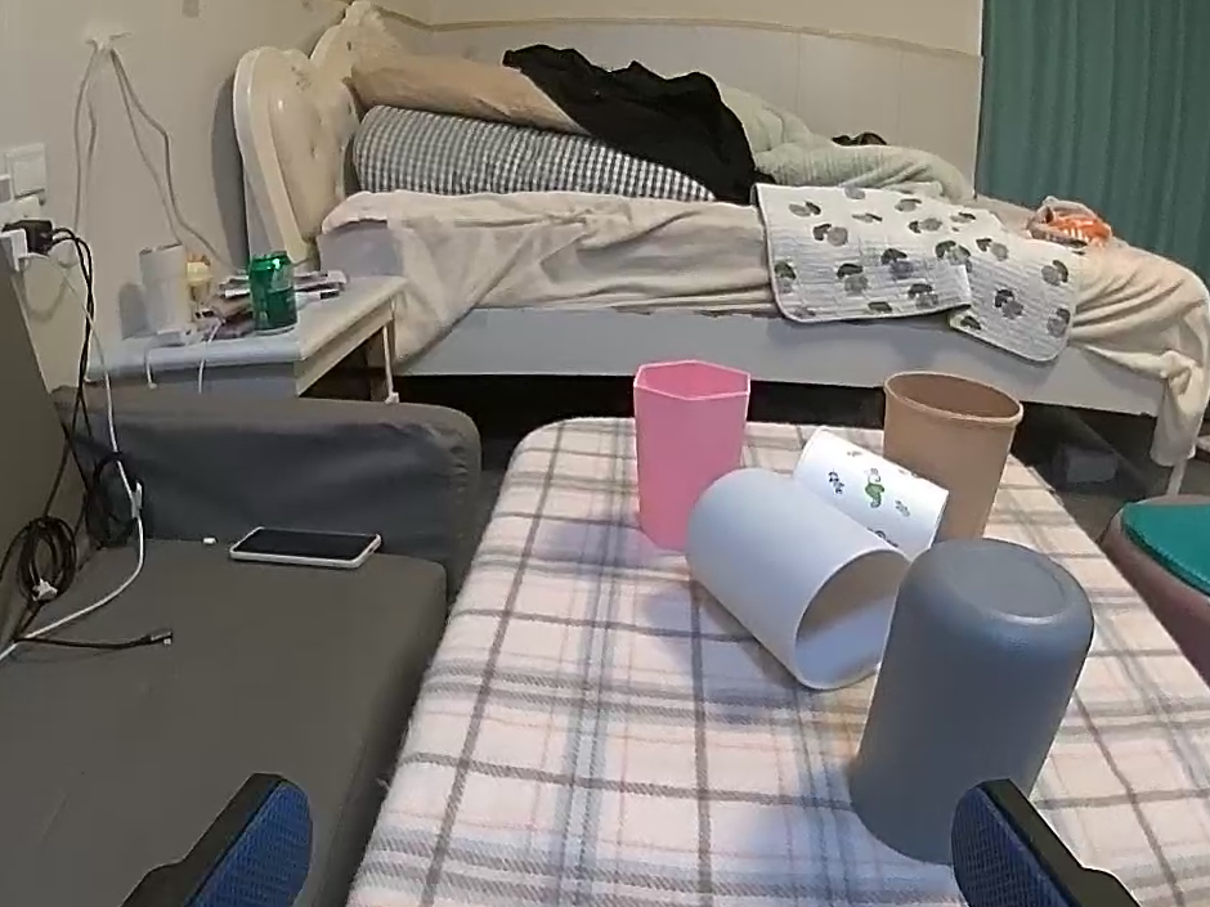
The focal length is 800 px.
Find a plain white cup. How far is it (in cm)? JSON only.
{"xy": [794, 588], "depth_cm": 31.8}
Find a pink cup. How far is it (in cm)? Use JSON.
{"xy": [688, 450], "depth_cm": 41.5}
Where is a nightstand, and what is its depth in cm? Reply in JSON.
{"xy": [247, 349], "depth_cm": 96.9}
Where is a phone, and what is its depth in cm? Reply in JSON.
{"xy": [305, 547], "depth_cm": 81.2}
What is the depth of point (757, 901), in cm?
24.6
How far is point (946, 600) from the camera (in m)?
0.227
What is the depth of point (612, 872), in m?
0.256
